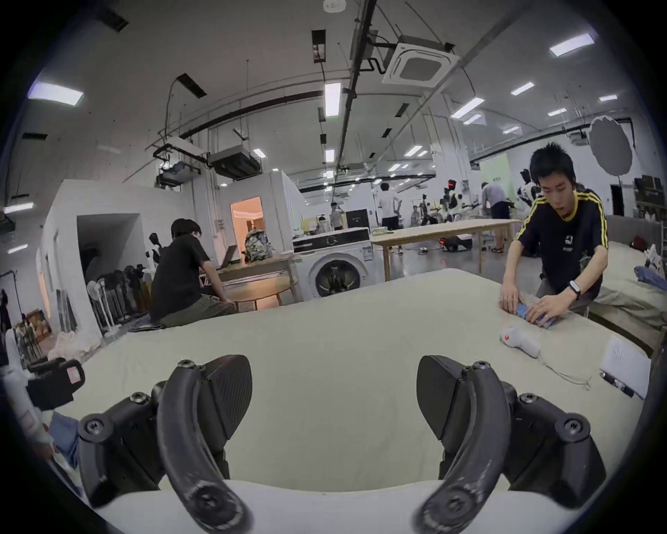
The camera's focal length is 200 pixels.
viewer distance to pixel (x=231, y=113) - 288cm
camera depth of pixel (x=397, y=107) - 570cm
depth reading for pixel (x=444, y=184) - 557cm
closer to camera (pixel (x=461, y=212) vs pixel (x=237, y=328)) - pixel (x=237, y=328)
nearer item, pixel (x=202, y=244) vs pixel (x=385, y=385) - pixel (x=385, y=385)
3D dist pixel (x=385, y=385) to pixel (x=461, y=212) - 433cm
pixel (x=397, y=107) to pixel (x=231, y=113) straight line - 610cm
